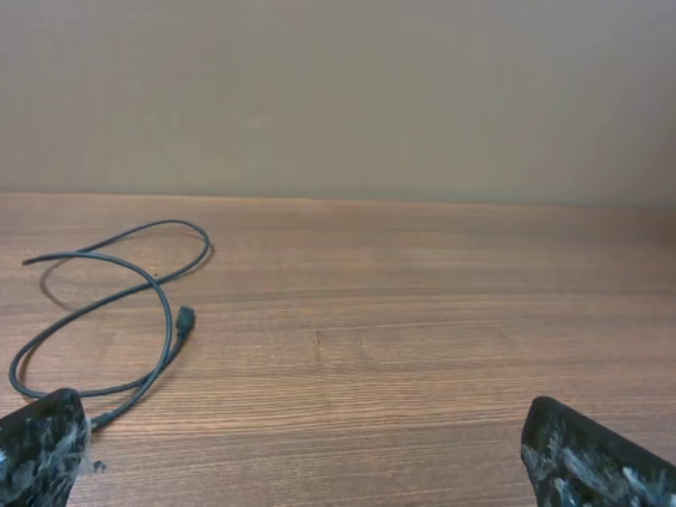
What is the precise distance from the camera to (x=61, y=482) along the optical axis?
0.083 meters

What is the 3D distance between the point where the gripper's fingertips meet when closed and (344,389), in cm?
24.9

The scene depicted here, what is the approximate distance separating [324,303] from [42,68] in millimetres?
423

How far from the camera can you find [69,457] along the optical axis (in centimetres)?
8.6

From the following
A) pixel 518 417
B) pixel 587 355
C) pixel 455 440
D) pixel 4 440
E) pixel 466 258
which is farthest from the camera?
pixel 466 258

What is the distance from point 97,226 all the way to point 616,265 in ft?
1.987

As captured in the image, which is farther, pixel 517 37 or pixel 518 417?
pixel 517 37

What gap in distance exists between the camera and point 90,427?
0.285 metres

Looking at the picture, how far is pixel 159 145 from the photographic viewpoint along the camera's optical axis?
57.0cm

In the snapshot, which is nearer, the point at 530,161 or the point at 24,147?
the point at 24,147

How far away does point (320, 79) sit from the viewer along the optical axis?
0.568 m

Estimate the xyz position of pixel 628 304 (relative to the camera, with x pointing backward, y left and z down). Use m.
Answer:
(-0.483, -0.298, 0.053)

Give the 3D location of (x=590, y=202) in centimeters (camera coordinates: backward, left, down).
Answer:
(-73.2, -39.3, -8.0)

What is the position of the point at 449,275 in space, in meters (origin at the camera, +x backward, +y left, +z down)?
(-0.495, -0.119, 0.023)

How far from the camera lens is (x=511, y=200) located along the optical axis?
0.705 metres

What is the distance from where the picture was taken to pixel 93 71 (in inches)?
20.20

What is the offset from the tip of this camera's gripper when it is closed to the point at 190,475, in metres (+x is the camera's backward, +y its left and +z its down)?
(-0.166, 0.079, 0.096)

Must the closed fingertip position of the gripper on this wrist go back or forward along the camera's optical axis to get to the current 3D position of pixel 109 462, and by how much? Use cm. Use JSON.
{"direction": "forward", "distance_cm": 16.5}

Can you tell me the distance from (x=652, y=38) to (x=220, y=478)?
28.55 inches

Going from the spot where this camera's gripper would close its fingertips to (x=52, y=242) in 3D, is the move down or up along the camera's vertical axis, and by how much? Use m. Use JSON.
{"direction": "up", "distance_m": 0.045}

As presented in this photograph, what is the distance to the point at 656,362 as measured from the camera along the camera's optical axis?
40.8 centimetres

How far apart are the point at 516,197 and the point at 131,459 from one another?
624 millimetres

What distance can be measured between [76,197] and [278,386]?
0.400m

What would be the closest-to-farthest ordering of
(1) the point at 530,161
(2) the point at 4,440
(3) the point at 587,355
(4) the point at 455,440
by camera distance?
(2) the point at 4,440 → (4) the point at 455,440 → (3) the point at 587,355 → (1) the point at 530,161

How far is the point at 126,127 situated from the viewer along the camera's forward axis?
55.1 centimetres

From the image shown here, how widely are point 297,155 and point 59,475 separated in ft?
1.827

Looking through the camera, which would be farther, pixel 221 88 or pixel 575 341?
pixel 221 88
